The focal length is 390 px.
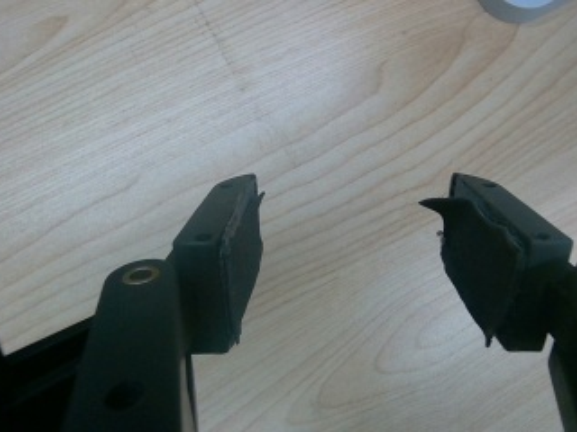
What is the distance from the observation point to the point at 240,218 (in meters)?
0.094

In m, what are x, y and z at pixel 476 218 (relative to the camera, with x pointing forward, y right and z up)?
(0.090, 0.046, -0.001)

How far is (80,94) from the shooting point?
20.0 centimetres

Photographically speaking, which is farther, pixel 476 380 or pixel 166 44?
pixel 166 44

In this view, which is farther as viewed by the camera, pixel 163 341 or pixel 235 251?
pixel 235 251

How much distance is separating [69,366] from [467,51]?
0.215 meters

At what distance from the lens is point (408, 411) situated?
0.555 feet

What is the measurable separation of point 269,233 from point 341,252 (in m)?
0.035

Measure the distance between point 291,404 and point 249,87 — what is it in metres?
0.151

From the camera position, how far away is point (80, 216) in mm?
189

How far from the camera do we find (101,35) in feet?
0.672

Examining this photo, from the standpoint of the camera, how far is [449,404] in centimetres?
16.9

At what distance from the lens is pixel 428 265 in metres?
0.179

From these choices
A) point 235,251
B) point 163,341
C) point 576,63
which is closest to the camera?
point 163,341

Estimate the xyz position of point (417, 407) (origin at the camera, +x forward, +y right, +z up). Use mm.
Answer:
(169, 58, -86)

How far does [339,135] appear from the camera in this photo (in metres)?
0.191

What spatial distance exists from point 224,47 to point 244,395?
167 mm

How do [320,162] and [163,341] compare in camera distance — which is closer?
[163,341]

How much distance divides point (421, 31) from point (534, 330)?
17.4 centimetres

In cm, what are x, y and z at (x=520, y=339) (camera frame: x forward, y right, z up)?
(7.9, 5.0, -2.7)

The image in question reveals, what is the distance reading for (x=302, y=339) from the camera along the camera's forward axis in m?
0.176

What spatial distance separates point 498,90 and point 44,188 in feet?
0.750

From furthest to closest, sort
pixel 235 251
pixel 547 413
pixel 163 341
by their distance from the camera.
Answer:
1. pixel 547 413
2. pixel 235 251
3. pixel 163 341
